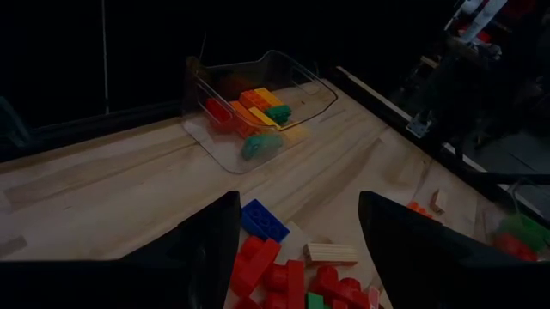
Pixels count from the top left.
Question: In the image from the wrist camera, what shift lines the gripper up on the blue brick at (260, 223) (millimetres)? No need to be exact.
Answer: 31 millimeters to the left, 144 millimeters down

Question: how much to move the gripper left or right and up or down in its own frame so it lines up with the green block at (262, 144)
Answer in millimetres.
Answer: 34 millimeters to the left, 75 millimeters down

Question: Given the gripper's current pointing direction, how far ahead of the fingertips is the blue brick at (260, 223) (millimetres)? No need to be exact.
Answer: about 208 millimeters

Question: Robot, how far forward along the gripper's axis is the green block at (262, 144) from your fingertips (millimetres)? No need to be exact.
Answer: about 322 millimeters

